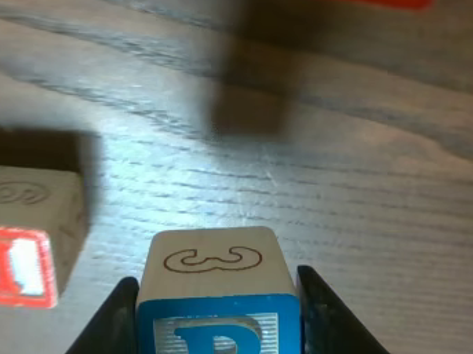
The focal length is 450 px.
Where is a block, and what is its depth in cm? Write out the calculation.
Pixel: (218, 303)
Edges: (137, 311), (298, 311)
Apparent size = 298 − 137 = 161 px
True size ≈ 3.0 cm
Distance from the camera = focal length × true size ÷ apparent size = 450 × 3.0 ÷ 161 = 8.4 cm
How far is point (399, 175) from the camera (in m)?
0.139
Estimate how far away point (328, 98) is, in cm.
12.8
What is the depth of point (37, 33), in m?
0.125
